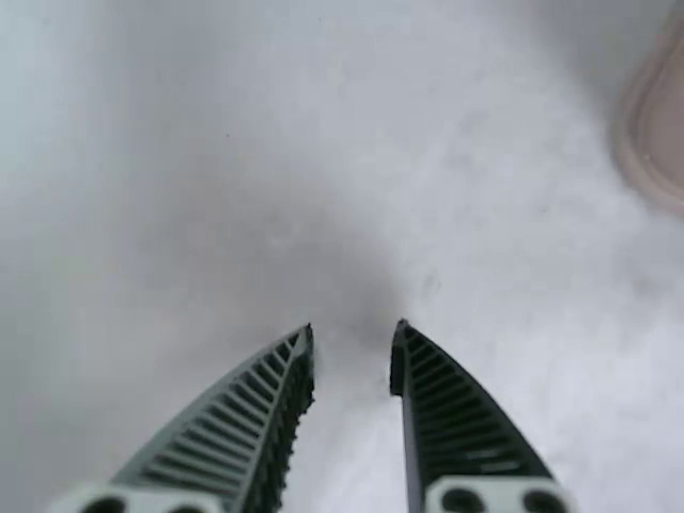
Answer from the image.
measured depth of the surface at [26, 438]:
14.7 centimeters.
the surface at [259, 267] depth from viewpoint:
13.8 centimeters.
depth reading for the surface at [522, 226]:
13.0 centimeters.
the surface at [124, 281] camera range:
14.2 centimeters.
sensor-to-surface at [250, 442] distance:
8.6 centimeters.
